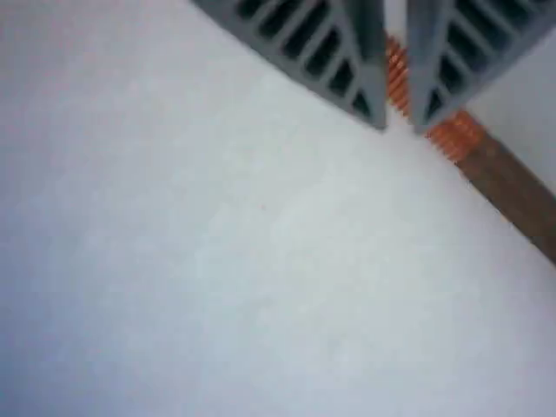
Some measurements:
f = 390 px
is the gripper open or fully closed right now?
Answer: it's slightly open, with a narrow gap between the fingertips.
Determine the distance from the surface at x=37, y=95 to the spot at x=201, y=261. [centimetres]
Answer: 11.3 centimeters
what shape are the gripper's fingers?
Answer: they're roughly triangular and taper to a point.
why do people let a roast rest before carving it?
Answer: resting helps the meat hold on to its juices when it's cut.
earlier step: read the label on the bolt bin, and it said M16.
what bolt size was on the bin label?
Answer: M16
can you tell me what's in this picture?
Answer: two grey slotted gripper fingers point down from the top over a plain pale surface, with a long thin item, part ridged orange and part brown, running diagonally at the right.
